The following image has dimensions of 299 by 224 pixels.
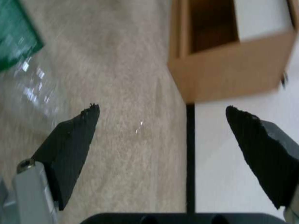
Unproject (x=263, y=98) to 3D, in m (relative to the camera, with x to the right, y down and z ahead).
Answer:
(0.536, -0.047, 0.728)

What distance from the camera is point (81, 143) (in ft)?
0.317

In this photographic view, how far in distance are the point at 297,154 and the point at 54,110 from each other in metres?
0.266

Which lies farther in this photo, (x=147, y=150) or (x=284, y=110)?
(x=284, y=110)

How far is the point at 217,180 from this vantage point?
737 millimetres

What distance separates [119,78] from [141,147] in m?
0.149

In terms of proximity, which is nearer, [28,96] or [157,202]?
[28,96]

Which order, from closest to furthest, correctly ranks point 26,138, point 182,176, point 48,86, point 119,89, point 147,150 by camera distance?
1. point 26,138
2. point 48,86
3. point 119,89
4. point 147,150
5. point 182,176

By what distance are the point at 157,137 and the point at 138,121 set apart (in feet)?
0.390

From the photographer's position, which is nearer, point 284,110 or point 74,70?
point 74,70

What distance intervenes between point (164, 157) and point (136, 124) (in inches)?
7.08

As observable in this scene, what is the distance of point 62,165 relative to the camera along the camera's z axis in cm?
7.7

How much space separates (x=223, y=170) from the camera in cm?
73.4

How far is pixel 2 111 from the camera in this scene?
181 millimetres

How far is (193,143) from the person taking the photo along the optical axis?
823 millimetres

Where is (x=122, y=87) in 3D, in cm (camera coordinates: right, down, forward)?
(-6.7, -4.6, 39.2)

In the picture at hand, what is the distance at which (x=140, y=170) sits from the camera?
40.9 cm

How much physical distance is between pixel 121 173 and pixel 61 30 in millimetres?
234

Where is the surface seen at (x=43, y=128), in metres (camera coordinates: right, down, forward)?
(-0.146, 0.017, 0.217)

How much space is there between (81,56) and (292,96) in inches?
33.39

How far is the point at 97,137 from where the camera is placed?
29.8 cm

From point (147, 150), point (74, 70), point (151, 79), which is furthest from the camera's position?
point (151, 79)

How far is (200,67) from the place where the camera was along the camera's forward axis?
0.684 m
